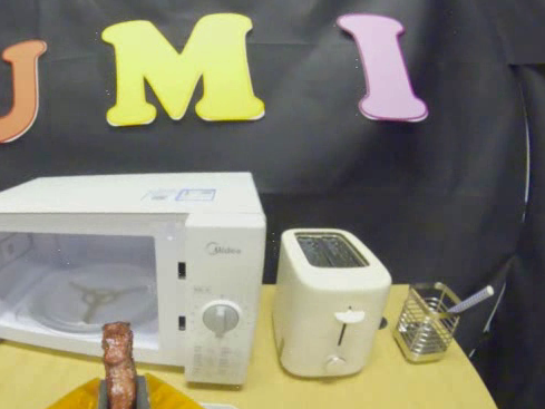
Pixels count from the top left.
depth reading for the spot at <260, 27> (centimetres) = 74.6
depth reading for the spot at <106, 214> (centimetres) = 36.4
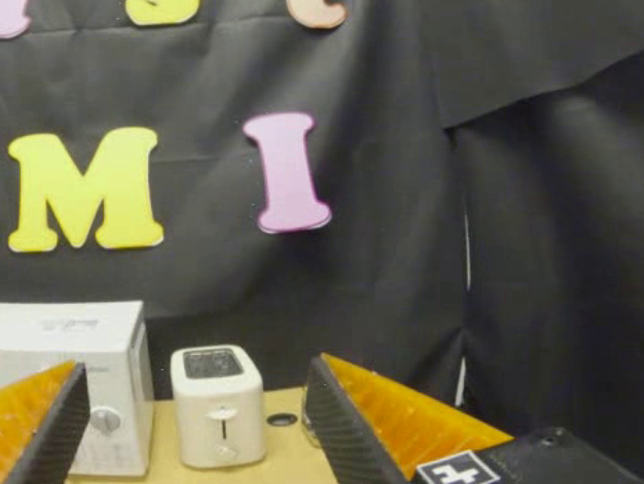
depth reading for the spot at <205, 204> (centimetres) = 96.0
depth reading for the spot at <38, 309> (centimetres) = 66.0
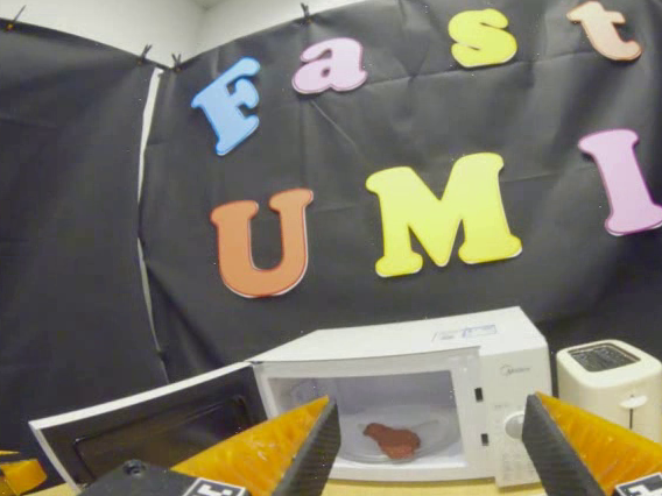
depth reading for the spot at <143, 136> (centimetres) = 121.6
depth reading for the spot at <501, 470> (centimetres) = 35.9
